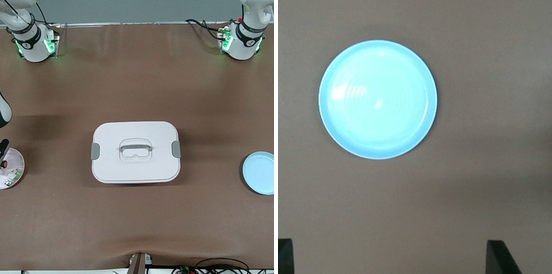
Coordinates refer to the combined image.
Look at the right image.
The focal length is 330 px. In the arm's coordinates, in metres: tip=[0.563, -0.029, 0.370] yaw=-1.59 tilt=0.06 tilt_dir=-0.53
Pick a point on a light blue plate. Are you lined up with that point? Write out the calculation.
Light blue plate: at (377, 100)
Spot straight below the gripper: (398, 163)
Offset right in the picture: about -0.031 m
Offset up in the picture: about 0.104 m
Picture right, in the arm's axes = (cos(yaw), sin(yaw)) = (cos(-1.59), sin(-1.59)) = (-0.019, -1.000)
Picture up, in the arm's axes = (-sin(yaw), cos(yaw)) = (1.000, -0.019)
Move = offset right * picture right + offset up * picture up = -0.031 * (-0.019, -1.000) + 0.104 * (1.000, -0.019) = (0.105, 0.029) m
New position = tip + move = (0.563, -0.029) + (0.105, 0.029) = (0.668, 0.000) m
Distance to move = sqrt(0.105^2 + 0.029^2) = 0.109 m
Lined up (within 0.02 m)? 0.109 >= 0.02, so no
